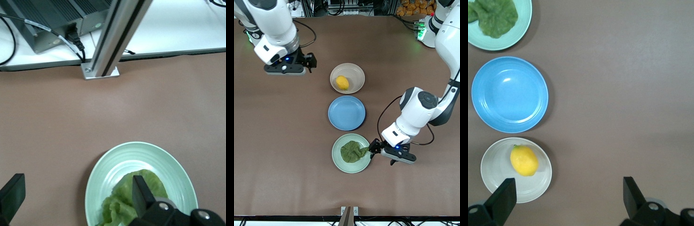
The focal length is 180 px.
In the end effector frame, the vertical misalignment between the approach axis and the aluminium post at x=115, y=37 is 0.17 meters up.
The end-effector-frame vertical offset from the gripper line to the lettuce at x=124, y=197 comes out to 0.08 meters down.
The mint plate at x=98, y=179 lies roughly 0.15 meters from the fingertips.
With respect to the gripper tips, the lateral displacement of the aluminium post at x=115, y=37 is 0.05 meters to the right.
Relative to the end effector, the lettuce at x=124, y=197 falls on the right.
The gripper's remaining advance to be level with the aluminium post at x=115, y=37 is 0.14 meters.
